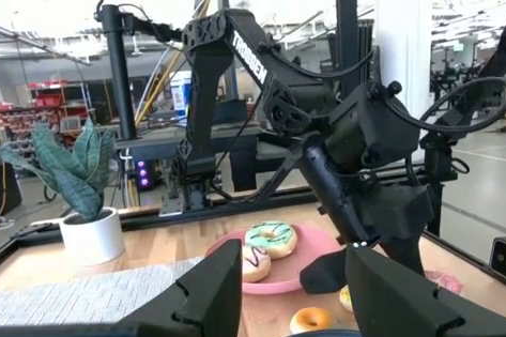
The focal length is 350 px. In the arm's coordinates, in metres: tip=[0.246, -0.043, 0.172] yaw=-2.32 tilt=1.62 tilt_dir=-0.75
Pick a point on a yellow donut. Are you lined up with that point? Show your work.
Yellow donut: pixel (309, 320)
Where the gripper would land if lowered straight down: below the image
Error right in the image ≈ 0.017 m
Error up in the image ≈ 0.209 m
Image right, in the arm's axes = (cos(yaw), sin(yaw)) = (cos(-2.32), sin(-2.32)) = (-0.681, -0.732)
Image up, in the arm's axes = (-sin(yaw), cos(yaw)) = (0.732, -0.681)
Move = error right × image right + error up × image up = 0.017 × (-0.681, -0.732) + 0.209 × (0.732, -0.681) = (0.141, -0.155) m
Goal = tip + move = (0.246, -0.043) + (0.141, -0.155) = (0.387, -0.198) m
Length of the move = √(0.141² + (-0.155)²) = 0.210 m
Lined up (within 0.02 m)? 0.210 ≥ 0.02, so no
